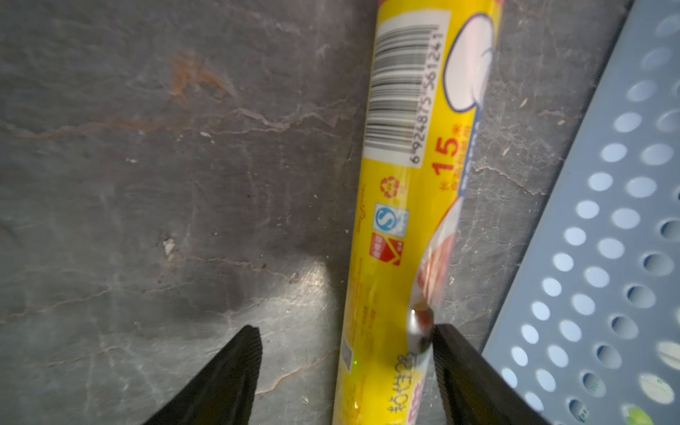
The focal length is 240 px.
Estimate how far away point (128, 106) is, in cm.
8.0
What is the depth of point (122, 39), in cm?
7.6
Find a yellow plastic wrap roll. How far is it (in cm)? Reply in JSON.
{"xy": [435, 37], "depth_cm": 6.8}
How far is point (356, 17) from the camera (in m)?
0.094
